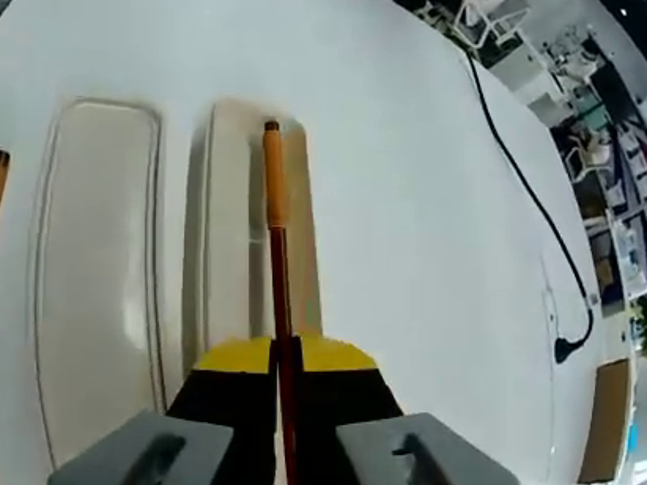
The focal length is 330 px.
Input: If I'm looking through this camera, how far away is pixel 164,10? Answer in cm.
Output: 16.7 centimetres.
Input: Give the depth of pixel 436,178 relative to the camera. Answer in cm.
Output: 28.4 centimetres.
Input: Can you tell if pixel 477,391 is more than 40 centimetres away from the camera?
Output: No.
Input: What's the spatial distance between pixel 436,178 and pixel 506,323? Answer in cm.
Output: 16.3 centimetres.
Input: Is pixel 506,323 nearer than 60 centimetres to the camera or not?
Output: Yes.
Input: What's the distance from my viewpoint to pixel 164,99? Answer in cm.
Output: 15.2 centimetres.
